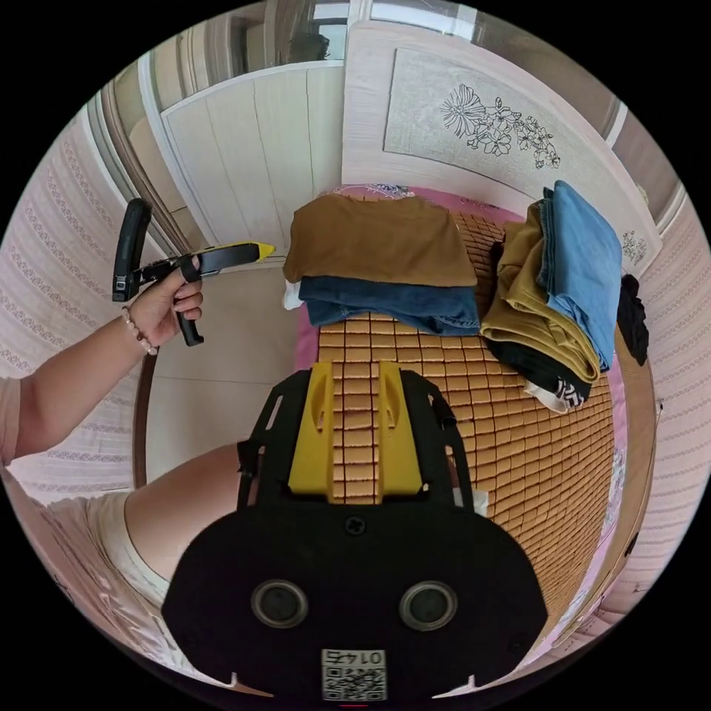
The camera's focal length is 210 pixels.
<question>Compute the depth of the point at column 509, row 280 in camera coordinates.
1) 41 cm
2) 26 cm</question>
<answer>2) 26 cm</answer>
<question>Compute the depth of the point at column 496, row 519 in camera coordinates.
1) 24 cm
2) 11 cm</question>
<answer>1) 24 cm</answer>
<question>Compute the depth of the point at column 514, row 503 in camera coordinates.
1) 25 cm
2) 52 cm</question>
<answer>1) 25 cm</answer>
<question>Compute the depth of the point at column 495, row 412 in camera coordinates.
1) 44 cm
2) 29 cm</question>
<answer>2) 29 cm</answer>
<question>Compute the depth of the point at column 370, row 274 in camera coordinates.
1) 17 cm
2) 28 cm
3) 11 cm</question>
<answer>2) 28 cm</answer>
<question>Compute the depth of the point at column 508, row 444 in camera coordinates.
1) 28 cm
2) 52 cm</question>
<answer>1) 28 cm</answer>
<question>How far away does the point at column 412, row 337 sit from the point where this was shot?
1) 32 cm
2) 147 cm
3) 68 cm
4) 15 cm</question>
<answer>1) 32 cm</answer>
